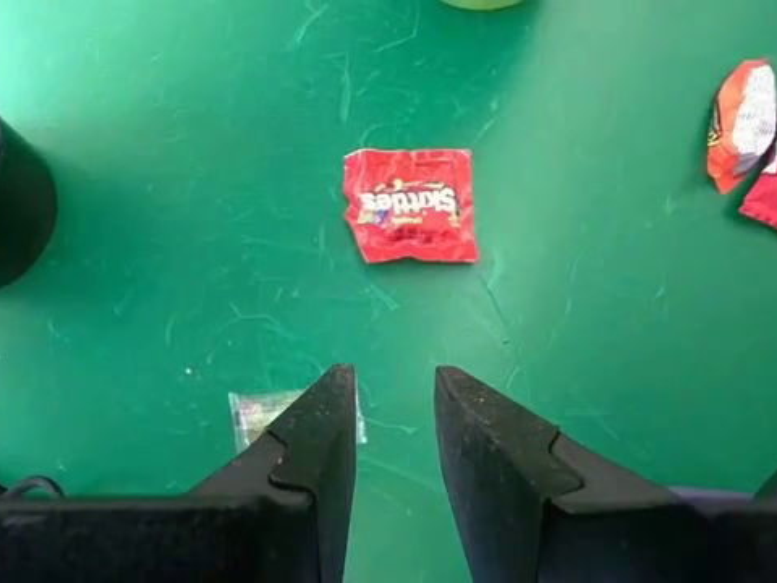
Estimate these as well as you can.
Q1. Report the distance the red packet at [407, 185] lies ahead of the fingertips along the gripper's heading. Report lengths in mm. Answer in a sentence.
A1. The forward distance from the fingertips along the approach axis to the red packet at [407, 185] is 225 mm.

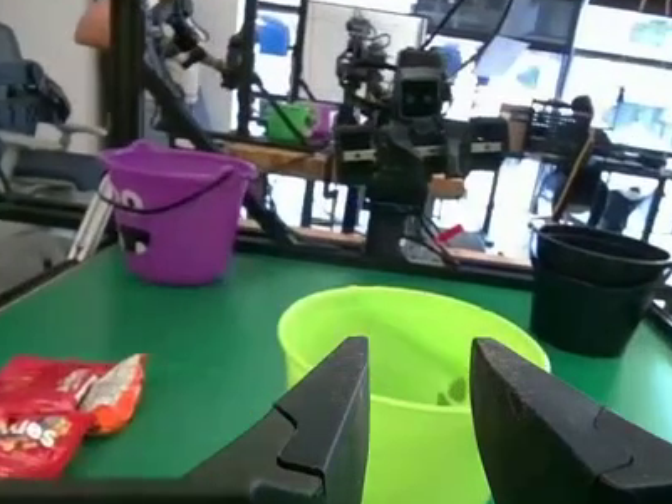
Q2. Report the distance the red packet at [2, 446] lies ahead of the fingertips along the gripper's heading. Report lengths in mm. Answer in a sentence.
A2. The forward distance from the fingertips along the approach axis to the red packet at [2, 446] is 162 mm.

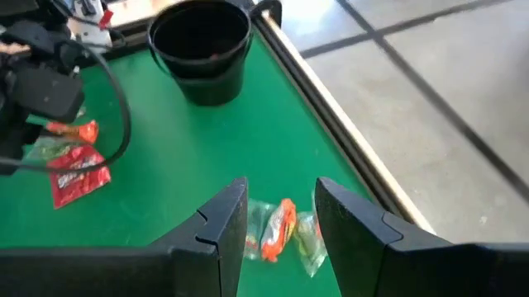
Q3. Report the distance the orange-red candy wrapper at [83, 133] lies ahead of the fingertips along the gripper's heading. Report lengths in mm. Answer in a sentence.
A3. The forward distance from the fingertips along the approach axis to the orange-red candy wrapper at [83, 133] is 295 mm.

